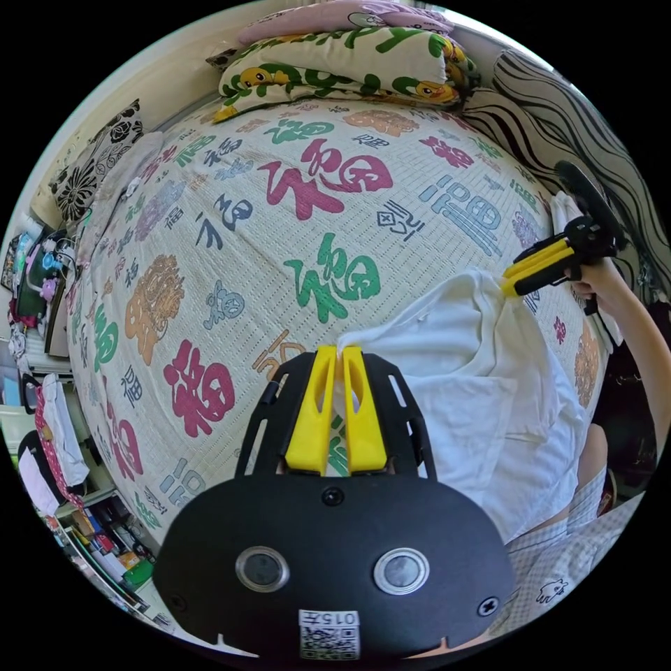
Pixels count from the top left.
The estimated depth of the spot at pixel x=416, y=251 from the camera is 22.9 centimetres.
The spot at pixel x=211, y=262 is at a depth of 24.0 centimetres.
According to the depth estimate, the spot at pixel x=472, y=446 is 20.8 centimetres from the camera.
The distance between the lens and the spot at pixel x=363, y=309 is 22.1 centimetres.
